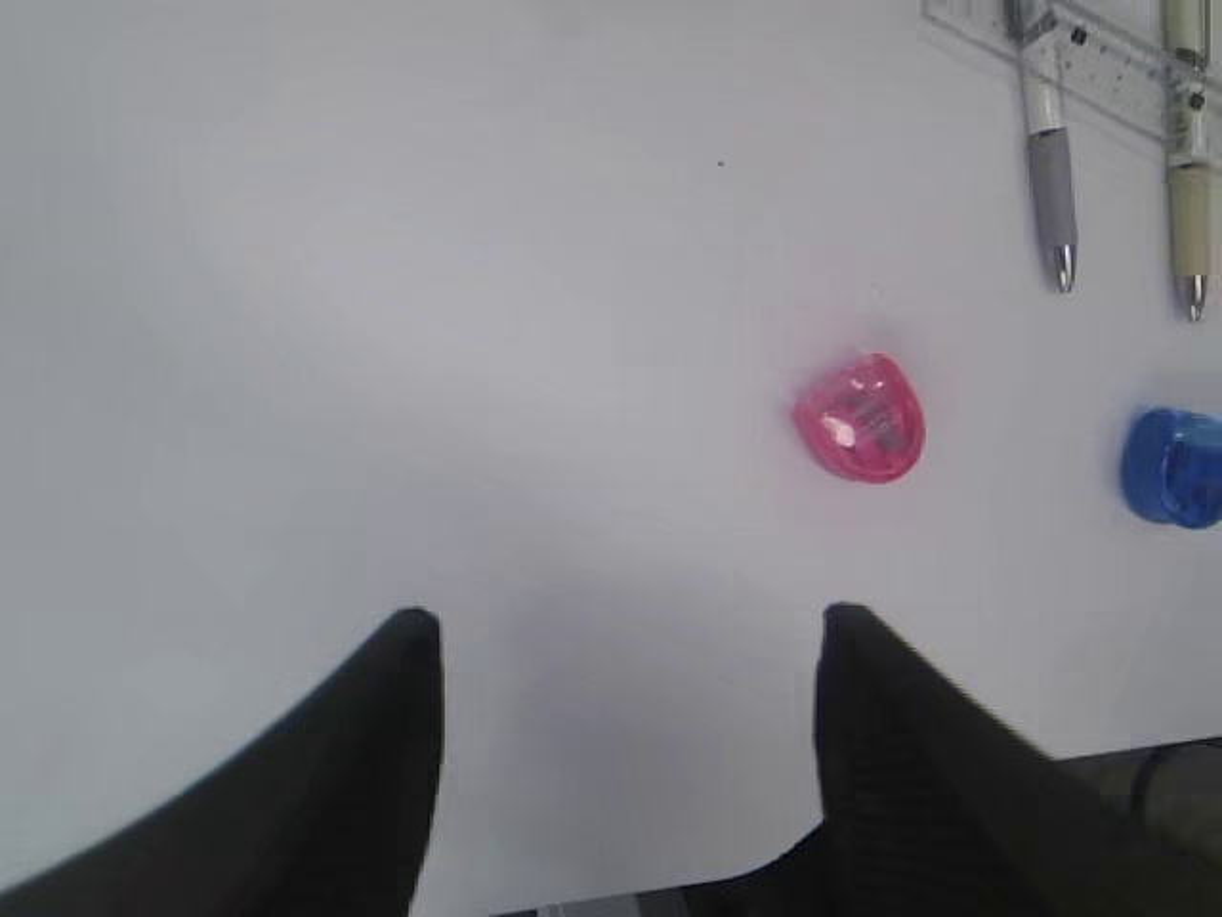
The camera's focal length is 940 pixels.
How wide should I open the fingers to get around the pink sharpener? Looks like 1.5 in.
